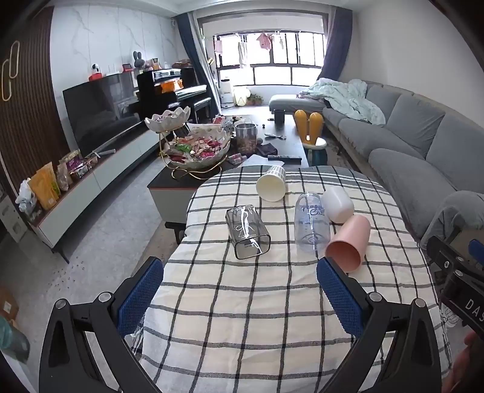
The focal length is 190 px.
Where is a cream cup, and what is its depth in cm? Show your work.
Pixel: (271, 183)
Edge pixels: (255, 184), (284, 183)
Apparent size = √((284 - 255)² + (184 - 183)²) = 29 px
True size ≈ 7.2 cm
Depth = focal length · true size / apparent size = 190 · 7.2 / 29 = 47.2 cm
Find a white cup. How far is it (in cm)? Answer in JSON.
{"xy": [337, 204], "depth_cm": 37.1}
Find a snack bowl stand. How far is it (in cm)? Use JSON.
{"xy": [197, 148], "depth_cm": 77.4}
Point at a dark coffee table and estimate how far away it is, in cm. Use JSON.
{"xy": [284, 144], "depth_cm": 99.2}
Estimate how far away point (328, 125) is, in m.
1.963
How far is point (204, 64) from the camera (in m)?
2.662
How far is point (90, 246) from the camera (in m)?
1.041
